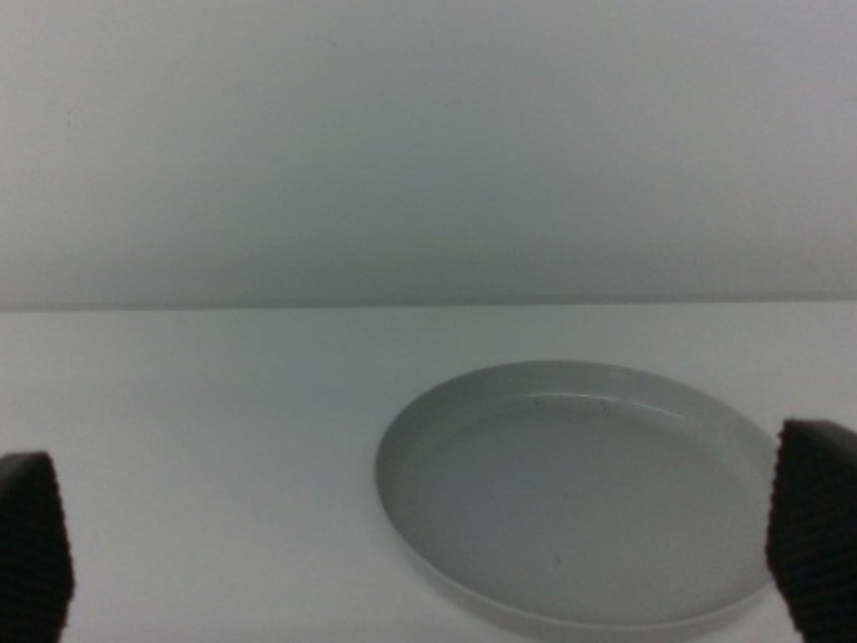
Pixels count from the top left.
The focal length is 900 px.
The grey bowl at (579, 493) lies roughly 34 cm from the fingertips.
